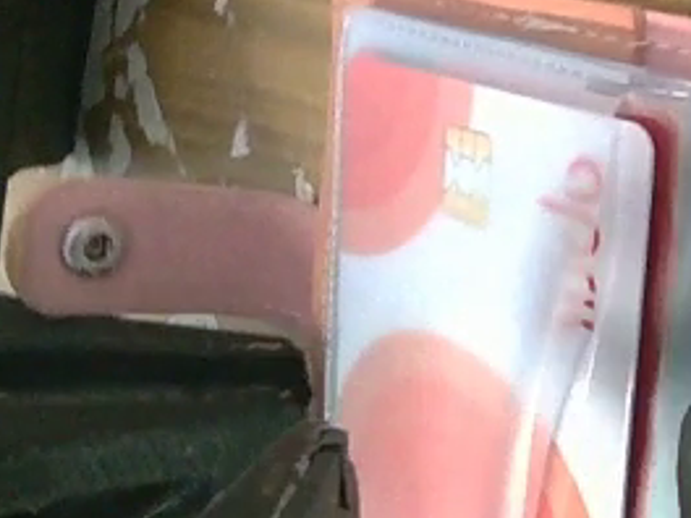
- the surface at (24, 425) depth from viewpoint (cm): 14.7
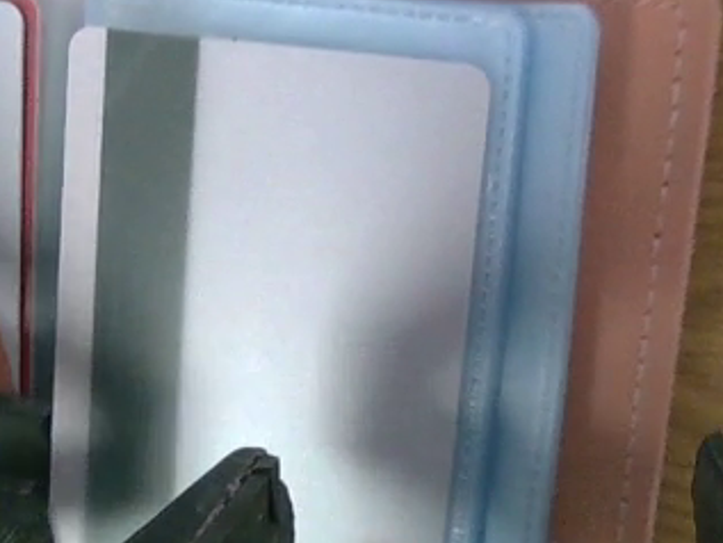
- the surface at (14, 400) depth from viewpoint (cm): 13.1
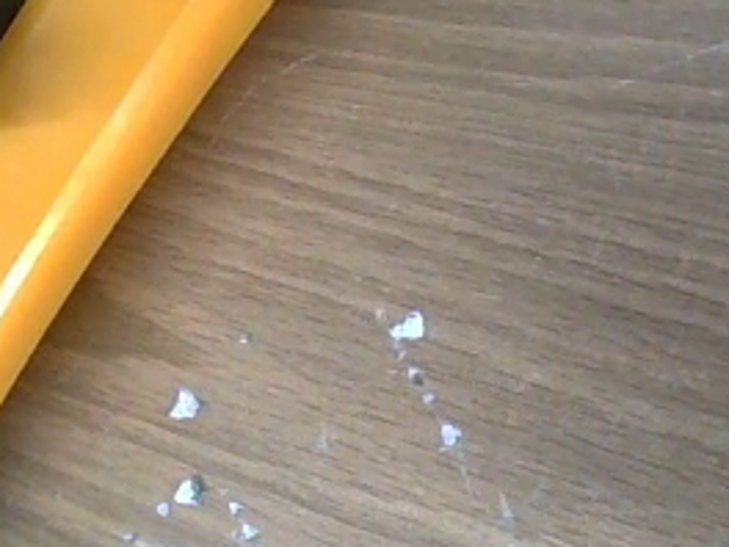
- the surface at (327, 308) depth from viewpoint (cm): 18.1
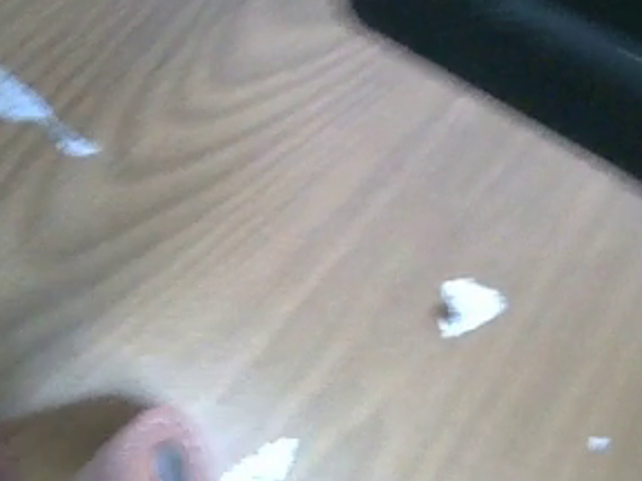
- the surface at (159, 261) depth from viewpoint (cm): 15.5
